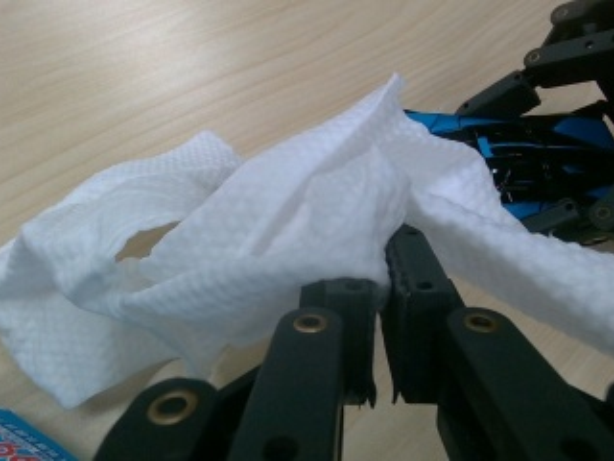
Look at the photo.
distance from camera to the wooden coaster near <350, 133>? Can't see any wooden coaster
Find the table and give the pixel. <116, 77>
